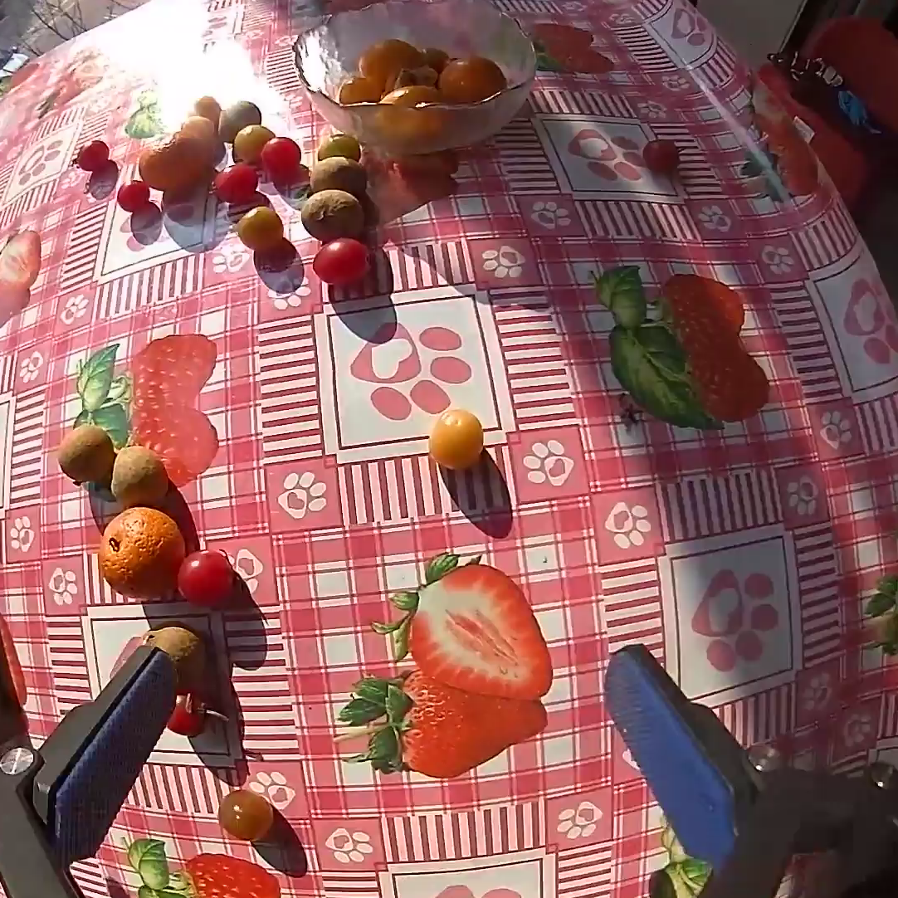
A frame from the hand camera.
1. The direction from the yellow cherry tomato at (459,435) to the red tomato at (344,258) in the image: down or up?
(A) down
(B) up
B
2. Is the yellow cherry tomato at (459,435) narrow enough for the robot's fingers, which open to 40 mm?
(A) Yes
(B) No
A
